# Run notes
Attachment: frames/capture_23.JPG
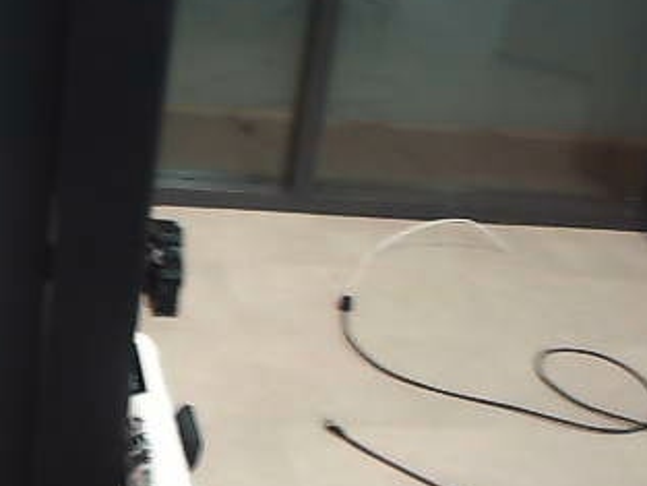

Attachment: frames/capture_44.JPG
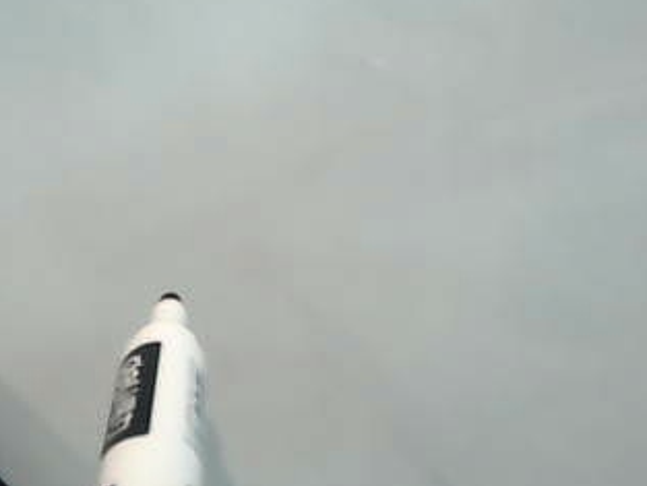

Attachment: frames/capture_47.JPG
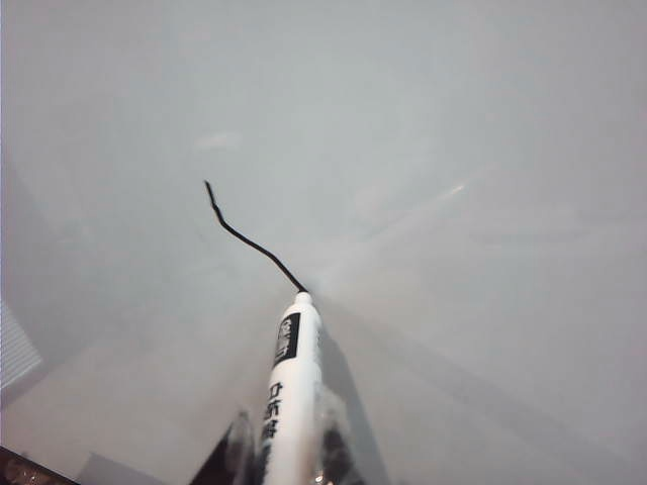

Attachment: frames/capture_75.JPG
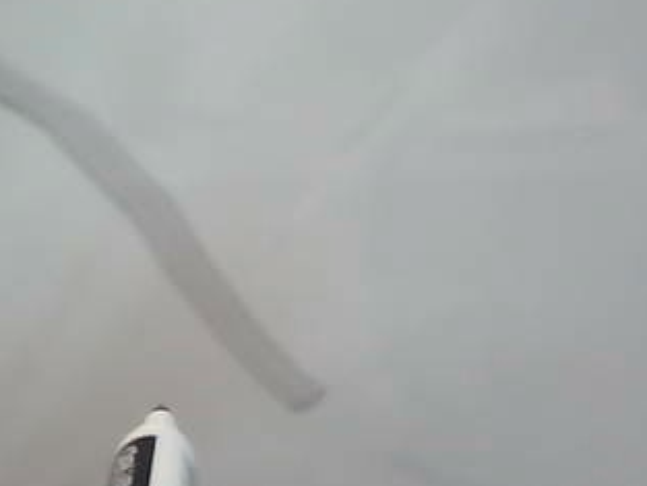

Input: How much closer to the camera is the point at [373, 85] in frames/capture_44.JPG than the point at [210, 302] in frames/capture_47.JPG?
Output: 0.05 m
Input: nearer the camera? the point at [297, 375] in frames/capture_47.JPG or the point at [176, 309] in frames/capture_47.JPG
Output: The point at [297, 375] in frames/capture_47.JPG
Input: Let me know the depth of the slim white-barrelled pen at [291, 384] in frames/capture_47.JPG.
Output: Around 0.12 m
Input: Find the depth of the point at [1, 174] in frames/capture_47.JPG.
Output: Around 0.29 m
